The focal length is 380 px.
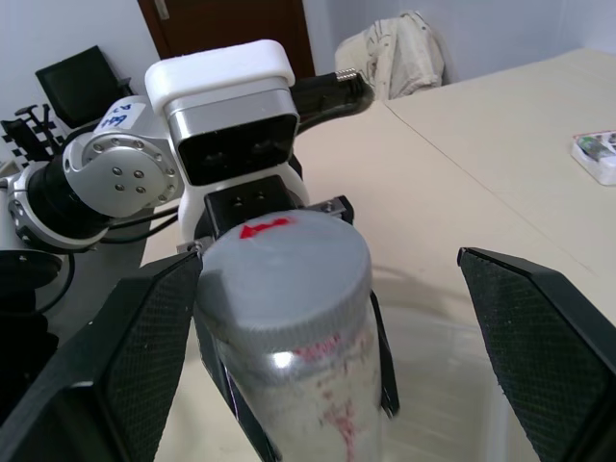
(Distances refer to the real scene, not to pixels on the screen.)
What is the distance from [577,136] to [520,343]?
1.514ft

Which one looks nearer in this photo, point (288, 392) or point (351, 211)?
point (288, 392)

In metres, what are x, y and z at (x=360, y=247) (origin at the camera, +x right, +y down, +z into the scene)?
(0.015, 0.005, 0.101)

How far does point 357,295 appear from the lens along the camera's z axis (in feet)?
0.302

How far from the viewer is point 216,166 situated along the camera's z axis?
13.5 cm

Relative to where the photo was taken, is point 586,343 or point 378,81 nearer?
point 586,343

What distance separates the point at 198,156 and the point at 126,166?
11.0 cm

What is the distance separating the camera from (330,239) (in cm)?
10.5

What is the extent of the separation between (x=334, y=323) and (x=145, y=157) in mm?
167

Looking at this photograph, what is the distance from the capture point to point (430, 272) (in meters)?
0.330

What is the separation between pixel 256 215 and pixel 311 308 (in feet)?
0.230

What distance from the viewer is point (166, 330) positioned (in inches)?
2.97

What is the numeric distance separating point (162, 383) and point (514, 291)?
0.073 meters

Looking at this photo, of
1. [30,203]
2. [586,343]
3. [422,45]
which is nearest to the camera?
[586,343]

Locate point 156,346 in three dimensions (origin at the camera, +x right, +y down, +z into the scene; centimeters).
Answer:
(-2.7, 2.2, 7.0)

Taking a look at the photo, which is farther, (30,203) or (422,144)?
(422,144)

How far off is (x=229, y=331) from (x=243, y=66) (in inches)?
3.11

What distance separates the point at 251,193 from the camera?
15.6cm

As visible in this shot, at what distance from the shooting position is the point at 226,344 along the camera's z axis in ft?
0.310

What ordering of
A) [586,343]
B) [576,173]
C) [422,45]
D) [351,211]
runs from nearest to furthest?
[586,343] < [351,211] < [576,173] < [422,45]

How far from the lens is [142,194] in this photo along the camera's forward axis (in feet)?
0.751

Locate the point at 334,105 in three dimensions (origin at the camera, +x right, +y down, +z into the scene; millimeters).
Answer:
(12, -49, 149)

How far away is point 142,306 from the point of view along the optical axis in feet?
0.218
